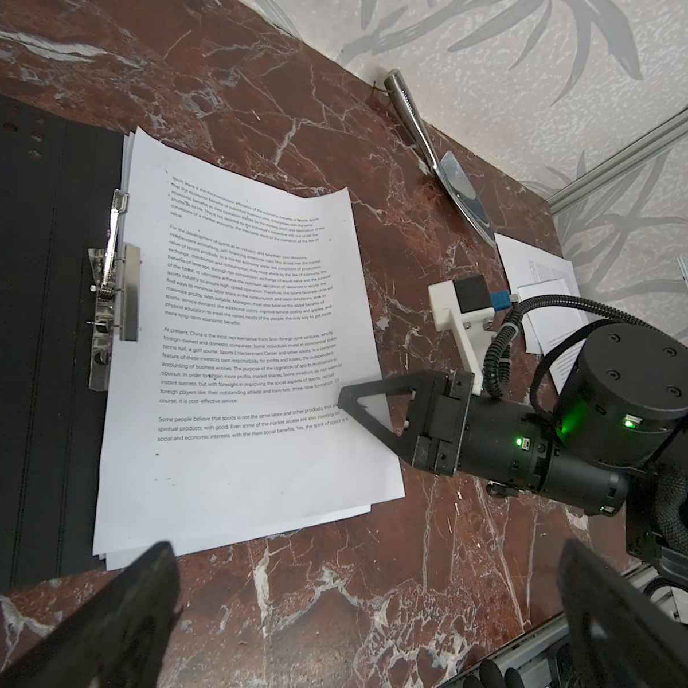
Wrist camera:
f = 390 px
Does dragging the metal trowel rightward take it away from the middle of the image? yes
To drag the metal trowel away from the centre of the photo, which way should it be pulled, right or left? right
